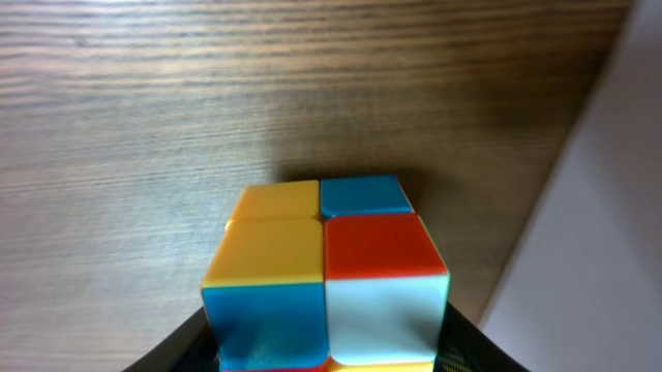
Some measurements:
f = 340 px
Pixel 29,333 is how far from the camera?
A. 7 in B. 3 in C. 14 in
A.
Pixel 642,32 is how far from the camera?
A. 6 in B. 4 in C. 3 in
B.
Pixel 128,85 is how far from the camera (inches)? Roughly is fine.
4 in.
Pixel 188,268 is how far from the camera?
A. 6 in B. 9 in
A.
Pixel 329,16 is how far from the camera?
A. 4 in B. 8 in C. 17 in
A.
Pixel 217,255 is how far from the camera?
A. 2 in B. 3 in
B.
